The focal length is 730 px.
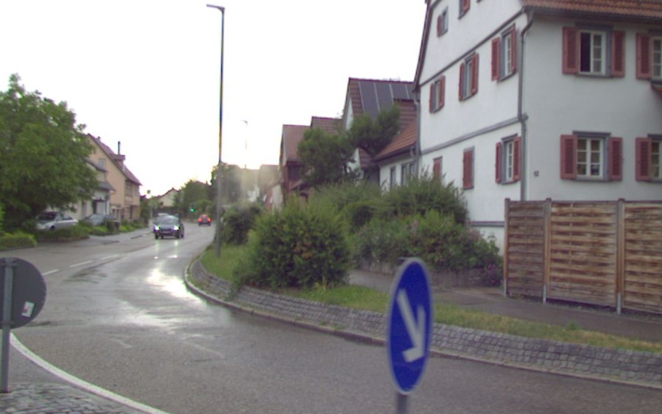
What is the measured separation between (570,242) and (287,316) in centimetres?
536

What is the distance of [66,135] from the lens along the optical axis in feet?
152

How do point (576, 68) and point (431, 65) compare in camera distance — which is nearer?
point (576, 68)

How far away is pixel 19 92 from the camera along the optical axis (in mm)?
46017

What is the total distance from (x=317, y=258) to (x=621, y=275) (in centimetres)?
564

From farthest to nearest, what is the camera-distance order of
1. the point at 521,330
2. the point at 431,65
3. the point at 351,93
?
the point at 351,93, the point at 431,65, the point at 521,330

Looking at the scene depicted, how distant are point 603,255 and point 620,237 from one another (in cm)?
50

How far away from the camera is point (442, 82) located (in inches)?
898

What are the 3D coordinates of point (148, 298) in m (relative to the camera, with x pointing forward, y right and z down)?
(17.08, -4.22, 2.06)

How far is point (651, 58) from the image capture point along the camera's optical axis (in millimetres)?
16779

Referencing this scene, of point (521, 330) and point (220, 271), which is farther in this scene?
point (220, 271)

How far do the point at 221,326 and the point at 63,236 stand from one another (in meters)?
34.2

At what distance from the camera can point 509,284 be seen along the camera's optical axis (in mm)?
15913

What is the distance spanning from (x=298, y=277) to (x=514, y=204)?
5.77 metres

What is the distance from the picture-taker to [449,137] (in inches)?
867

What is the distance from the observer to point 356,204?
26.0 meters

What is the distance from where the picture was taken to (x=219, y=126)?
23.9m

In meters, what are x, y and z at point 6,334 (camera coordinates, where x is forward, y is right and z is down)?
(11.17, -4.90, 1.87)

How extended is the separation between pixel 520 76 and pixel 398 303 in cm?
659

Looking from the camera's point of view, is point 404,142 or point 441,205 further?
point 404,142

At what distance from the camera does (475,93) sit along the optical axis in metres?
19.7

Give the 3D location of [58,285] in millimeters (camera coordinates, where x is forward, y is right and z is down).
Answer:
(19676, -7250, 2052)

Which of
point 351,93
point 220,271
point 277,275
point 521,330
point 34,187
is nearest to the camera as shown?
point 521,330
